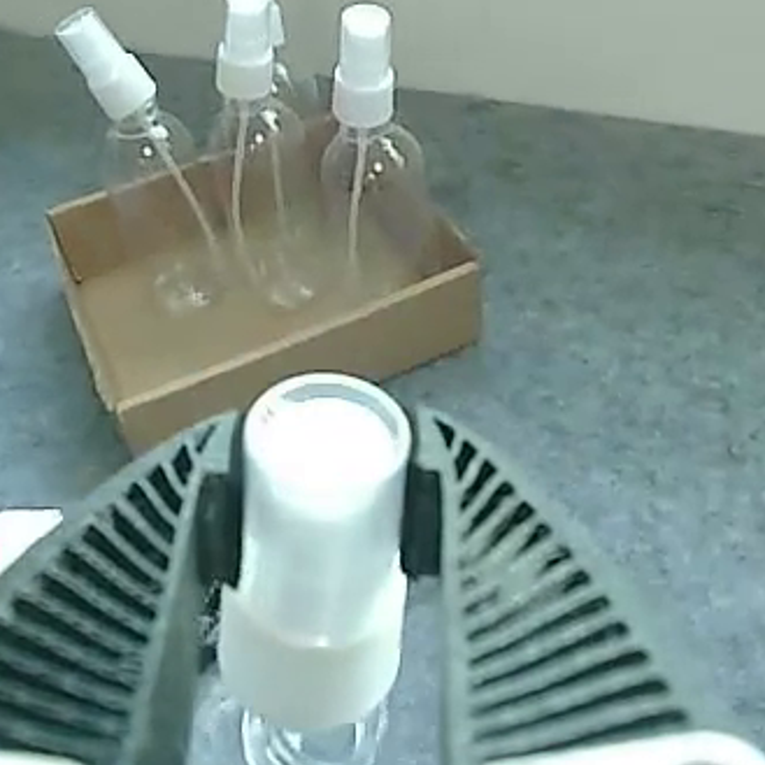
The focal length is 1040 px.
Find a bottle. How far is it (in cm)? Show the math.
Location: (147, 147)
Edges: (105, 170), (191, 142)
Span in pixels = √((191 - 105)² + (170 - 142)²) = 90 px
Real span ≈ 3.8 cm
Distance = focal length × real span / span in pixels = 1040 × 3.8 / 90 = 43.9 cm
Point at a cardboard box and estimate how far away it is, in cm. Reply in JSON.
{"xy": [396, 322], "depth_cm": 41.1}
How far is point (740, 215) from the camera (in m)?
0.471
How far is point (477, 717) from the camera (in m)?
0.081
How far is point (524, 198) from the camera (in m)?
0.502
